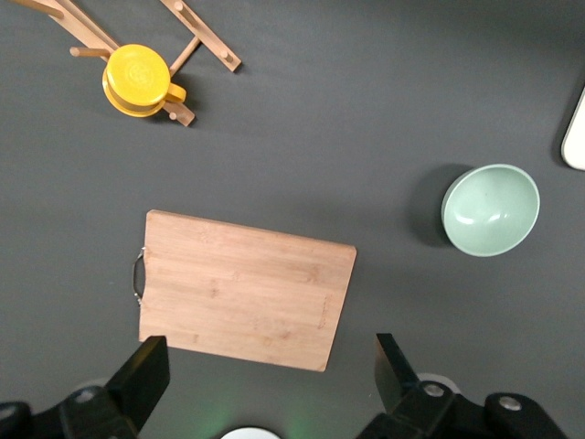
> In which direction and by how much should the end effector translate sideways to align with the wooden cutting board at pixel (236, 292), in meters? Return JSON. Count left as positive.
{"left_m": 0.087}
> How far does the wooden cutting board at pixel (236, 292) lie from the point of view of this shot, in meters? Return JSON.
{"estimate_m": 0.580}
